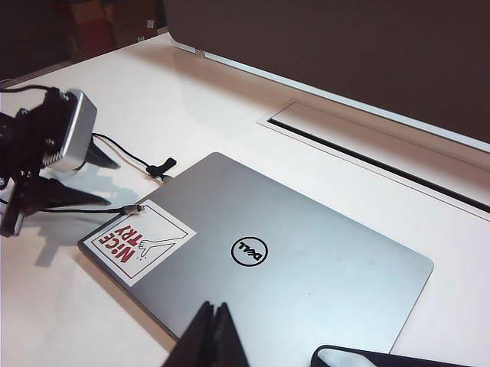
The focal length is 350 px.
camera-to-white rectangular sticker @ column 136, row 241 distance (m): 0.396
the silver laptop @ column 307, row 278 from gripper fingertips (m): 0.277
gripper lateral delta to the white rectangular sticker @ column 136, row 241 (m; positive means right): -0.124
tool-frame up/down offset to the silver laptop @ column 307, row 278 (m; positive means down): 0.189
